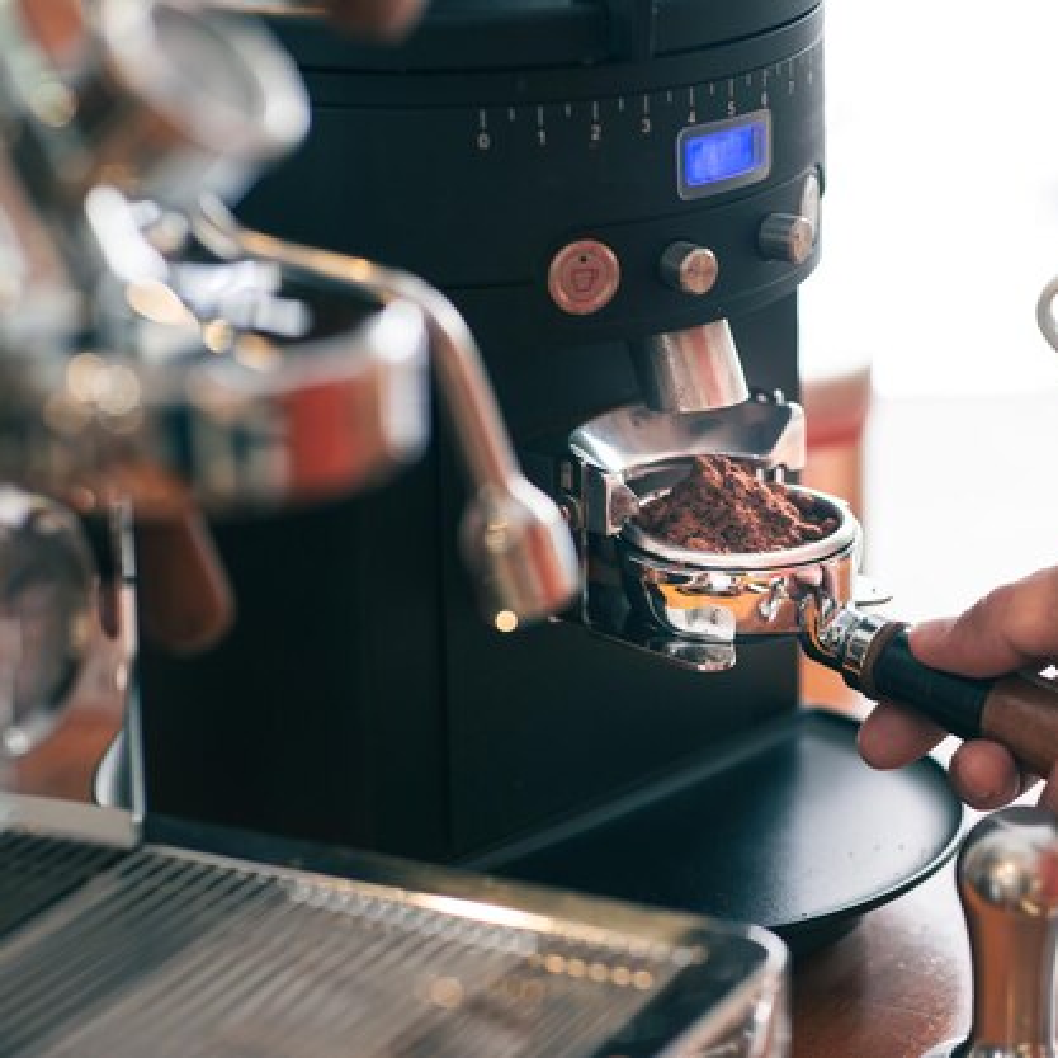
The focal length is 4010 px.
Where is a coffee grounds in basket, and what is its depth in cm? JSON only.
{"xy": [734, 511], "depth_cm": 120.7}
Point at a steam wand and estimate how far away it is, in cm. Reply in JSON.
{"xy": [503, 493], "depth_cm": 97.7}
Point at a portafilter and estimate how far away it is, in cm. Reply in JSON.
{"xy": [955, 704], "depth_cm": 118.7}
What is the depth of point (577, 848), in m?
1.25
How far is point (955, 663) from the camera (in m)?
1.19
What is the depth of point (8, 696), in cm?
103.8
